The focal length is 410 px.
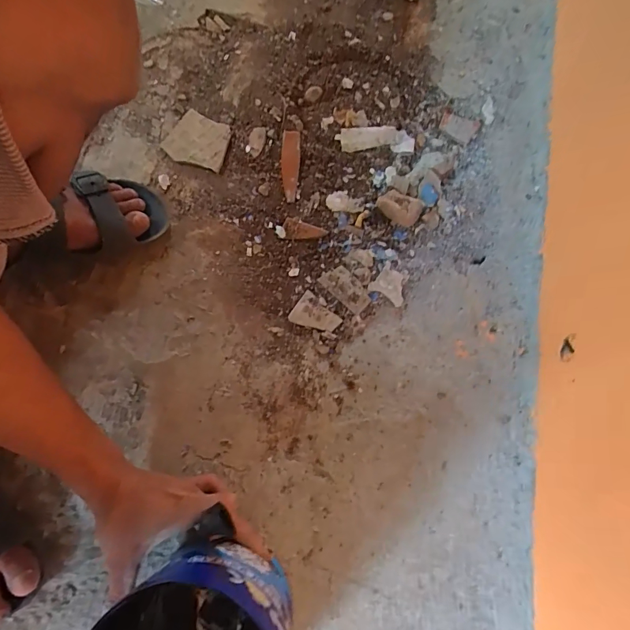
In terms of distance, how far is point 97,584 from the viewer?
43.0 centimetres

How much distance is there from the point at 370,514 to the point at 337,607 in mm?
96

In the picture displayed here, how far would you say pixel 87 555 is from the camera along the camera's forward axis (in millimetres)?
437

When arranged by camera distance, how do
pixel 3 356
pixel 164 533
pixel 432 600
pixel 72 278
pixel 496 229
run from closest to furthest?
pixel 3 356, pixel 164 533, pixel 432 600, pixel 72 278, pixel 496 229

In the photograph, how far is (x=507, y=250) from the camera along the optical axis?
1.800 feet

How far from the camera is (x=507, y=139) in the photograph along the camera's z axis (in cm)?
58.7

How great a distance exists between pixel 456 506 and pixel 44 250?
54.9 cm

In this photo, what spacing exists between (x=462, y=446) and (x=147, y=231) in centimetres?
46.2

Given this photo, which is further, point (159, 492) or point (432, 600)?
point (432, 600)

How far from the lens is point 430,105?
58.8 cm

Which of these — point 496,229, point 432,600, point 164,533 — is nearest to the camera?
point 164,533

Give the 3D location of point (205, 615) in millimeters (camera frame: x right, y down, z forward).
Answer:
(-110, 303, 417)

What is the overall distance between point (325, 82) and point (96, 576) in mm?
670

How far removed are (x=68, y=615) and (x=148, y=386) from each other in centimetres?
23.8

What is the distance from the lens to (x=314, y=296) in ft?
1.710

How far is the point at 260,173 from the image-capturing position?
1.823 ft

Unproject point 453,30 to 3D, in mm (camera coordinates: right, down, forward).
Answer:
(205, -420, 612)

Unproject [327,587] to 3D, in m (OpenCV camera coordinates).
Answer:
(0.014, 0.285, 0.433)

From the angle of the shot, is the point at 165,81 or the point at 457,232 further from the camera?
the point at 165,81

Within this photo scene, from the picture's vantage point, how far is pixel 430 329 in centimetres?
51.7

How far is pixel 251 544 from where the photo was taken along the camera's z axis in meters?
0.405

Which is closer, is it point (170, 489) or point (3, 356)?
point (3, 356)

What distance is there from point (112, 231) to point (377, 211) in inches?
13.05
